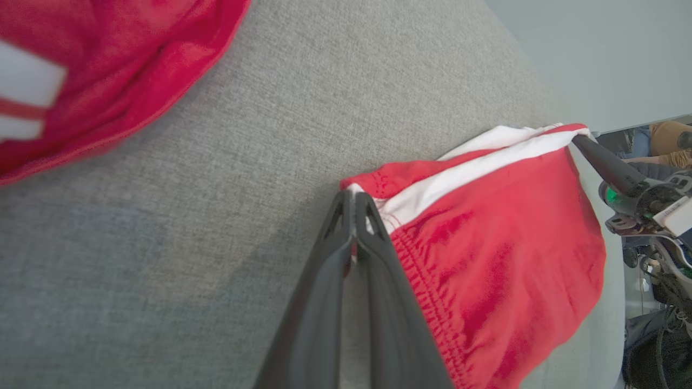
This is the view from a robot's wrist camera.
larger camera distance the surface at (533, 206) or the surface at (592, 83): The surface at (592, 83)
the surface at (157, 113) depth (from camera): 7.6cm
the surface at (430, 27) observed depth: 18.7cm
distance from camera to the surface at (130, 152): 8.3cm
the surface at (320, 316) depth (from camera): 6.2cm
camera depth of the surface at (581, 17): 55.6cm
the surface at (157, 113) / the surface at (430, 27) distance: 18.5cm
